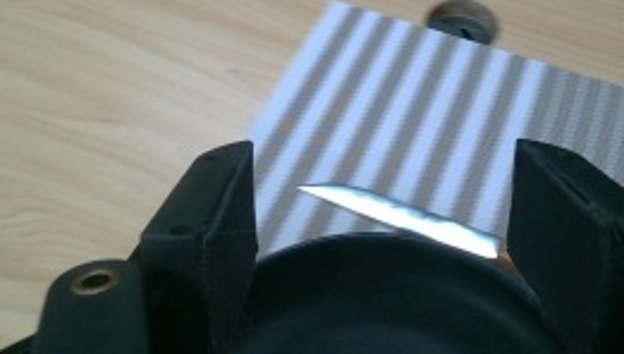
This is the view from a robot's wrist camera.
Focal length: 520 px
Camera-to-spot at (445, 120) range? Roughly is fine.

0.31 m

Point to the blade, then give the depth in meters. If it isn't there, say skip.

(398, 214), 0.28 m

